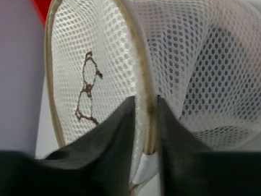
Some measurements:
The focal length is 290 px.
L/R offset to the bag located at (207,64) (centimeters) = right: 4
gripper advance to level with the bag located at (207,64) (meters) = 0.05
